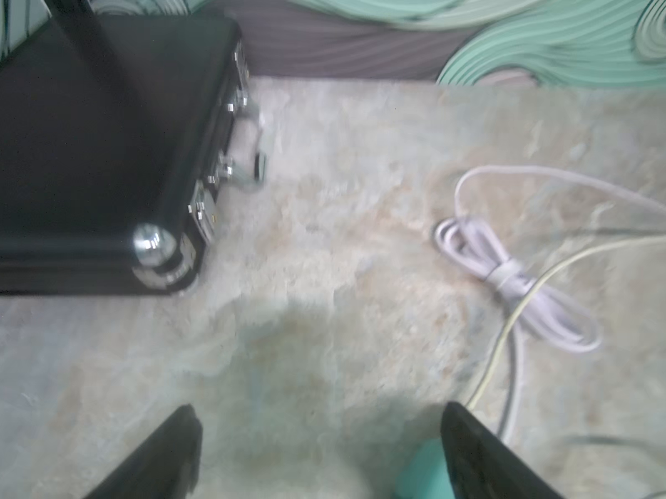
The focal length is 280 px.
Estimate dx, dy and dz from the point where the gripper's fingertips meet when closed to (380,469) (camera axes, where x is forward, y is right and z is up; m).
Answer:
(0.068, 0.032, -0.068)

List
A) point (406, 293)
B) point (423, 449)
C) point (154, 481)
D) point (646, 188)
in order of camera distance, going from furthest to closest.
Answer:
point (646, 188)
point (406, 293)
point (423, 449)
point (154, 481)

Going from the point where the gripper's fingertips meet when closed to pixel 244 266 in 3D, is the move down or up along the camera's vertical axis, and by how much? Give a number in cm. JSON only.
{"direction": "up", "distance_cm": 3.9}

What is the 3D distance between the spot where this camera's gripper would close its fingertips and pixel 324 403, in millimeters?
93

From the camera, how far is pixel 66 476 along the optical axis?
5.87 inches

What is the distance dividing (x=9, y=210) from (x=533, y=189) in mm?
412

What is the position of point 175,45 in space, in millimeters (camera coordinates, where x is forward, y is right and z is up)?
(268, -154, 186)

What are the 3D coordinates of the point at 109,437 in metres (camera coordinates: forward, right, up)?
(0.160, -0.135, -0.106)

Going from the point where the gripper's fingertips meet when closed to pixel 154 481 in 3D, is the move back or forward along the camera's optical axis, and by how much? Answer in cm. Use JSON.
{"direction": "back", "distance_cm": 2.9}

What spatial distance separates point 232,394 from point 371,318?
106 millimetres

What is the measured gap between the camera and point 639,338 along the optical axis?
0.22m

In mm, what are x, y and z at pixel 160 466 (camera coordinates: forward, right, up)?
(68, -44, -52)

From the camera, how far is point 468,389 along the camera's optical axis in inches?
7.45

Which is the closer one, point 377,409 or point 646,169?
point 377,409

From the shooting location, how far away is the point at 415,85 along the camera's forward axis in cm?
37.9

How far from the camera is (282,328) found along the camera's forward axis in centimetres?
20.1

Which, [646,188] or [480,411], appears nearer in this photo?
[480,411]

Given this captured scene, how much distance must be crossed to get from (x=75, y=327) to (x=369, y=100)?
1.182 feet

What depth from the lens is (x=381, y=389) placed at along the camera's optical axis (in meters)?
0.18

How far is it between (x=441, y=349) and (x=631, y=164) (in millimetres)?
309

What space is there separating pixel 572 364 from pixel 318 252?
0.642ft

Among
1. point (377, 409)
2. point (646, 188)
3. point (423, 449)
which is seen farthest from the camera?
point (646, 188)

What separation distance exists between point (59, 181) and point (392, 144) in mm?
286

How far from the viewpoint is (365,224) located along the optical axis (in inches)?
10.00

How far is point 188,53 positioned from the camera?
26.1 centimetres

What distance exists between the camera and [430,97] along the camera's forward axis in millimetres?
365

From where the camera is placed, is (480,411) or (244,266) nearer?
(480,411)
